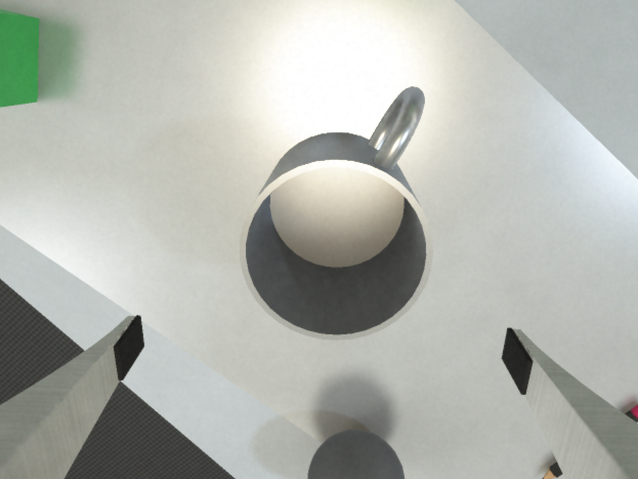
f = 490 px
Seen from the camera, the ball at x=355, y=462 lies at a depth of 31 cm.
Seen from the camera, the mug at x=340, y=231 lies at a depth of 30 cm.
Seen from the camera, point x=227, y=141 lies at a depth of 29 cm.
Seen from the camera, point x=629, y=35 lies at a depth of 26 cm.
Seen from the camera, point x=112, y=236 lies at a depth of 31 cm.
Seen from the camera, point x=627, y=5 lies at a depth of 26 cm.
